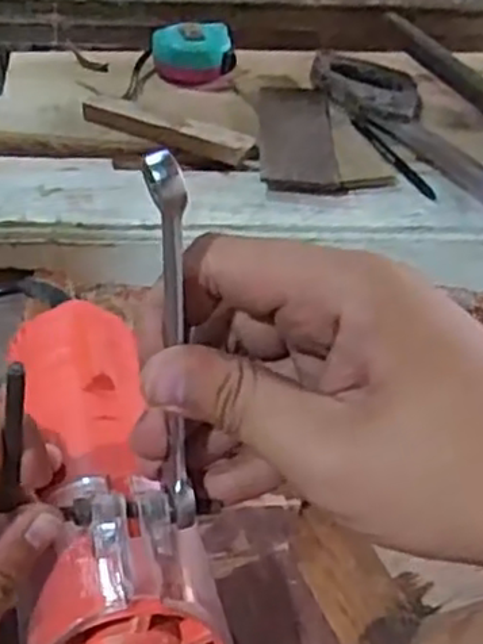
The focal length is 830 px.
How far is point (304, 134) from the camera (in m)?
0.702
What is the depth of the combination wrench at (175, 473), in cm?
24.8
